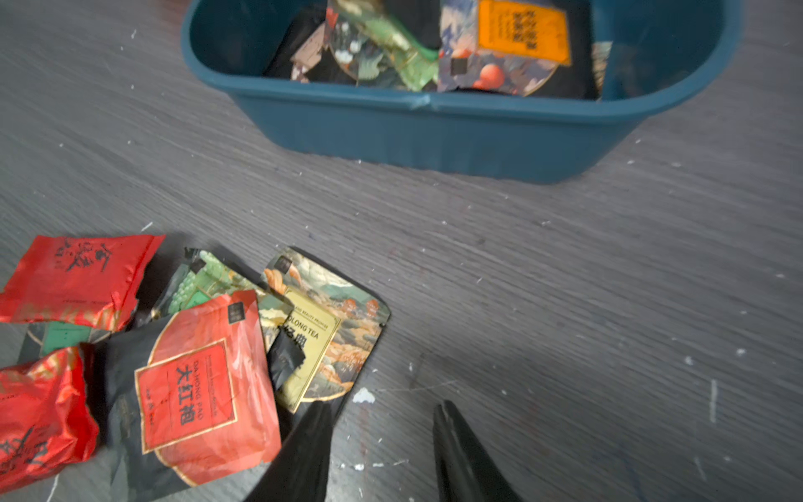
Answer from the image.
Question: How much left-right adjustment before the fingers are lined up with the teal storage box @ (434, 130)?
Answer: right: 2.0 cm

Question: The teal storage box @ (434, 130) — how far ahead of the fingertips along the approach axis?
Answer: 8.1 cm

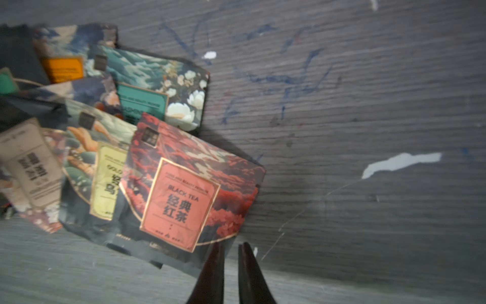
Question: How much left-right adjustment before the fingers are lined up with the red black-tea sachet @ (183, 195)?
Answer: left: 3.0 cm

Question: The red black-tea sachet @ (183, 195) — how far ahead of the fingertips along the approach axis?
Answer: 1.2 cm

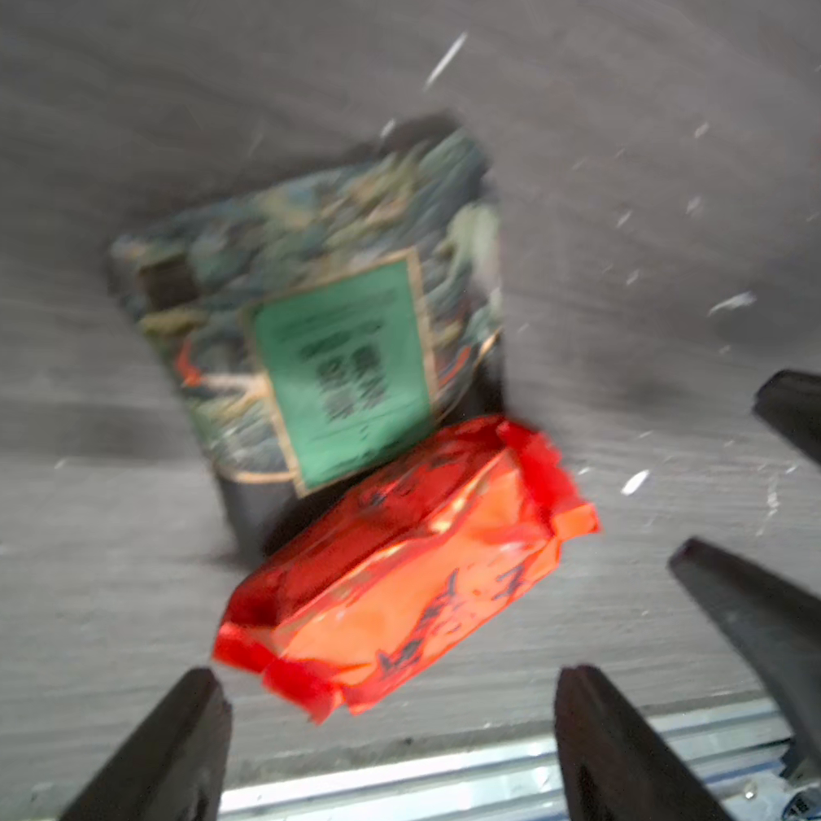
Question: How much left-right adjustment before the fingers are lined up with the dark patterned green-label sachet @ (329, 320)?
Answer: left: 1.0 cm

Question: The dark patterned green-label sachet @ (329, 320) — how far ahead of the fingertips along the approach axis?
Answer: 4.3 cm

